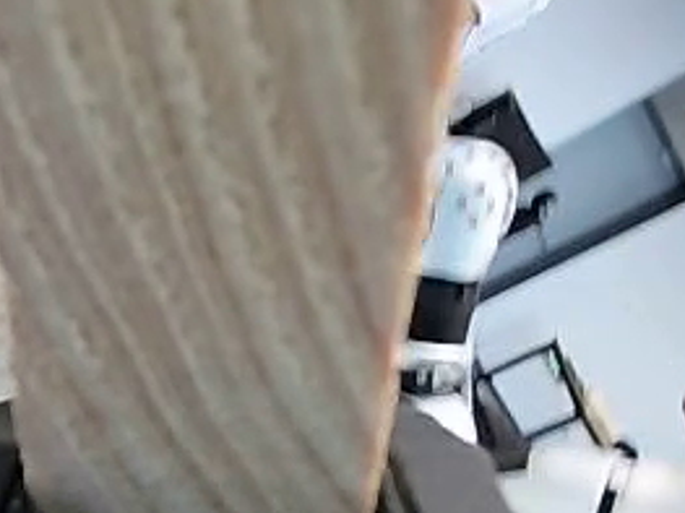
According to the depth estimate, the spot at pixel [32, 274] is 2.4 inches from the camera.
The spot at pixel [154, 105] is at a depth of 2.3 inches.
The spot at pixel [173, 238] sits 2.4 inches from the camera.
